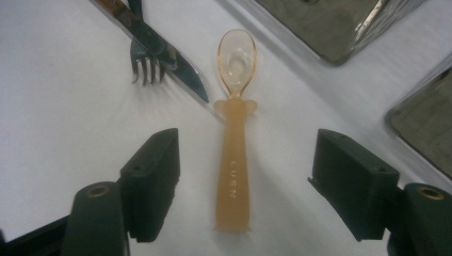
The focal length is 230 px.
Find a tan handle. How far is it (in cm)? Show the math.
Location: (232, 194)
Endpoints: (235, 98), (235, 230)
Size in pixels = 230 - 98 = 132 px
Physical size: about 7.6 cm
Depth = focal length * physical size / size in pixels = 230 * 7.6 / 132 = 13.2 cm
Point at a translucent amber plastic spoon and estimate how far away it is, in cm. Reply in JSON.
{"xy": [238, 54], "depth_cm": 17.2}
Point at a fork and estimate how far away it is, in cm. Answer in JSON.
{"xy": [140, 56], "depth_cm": 17.1}
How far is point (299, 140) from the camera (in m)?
0.148
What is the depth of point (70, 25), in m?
0.186
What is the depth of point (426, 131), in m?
0.127
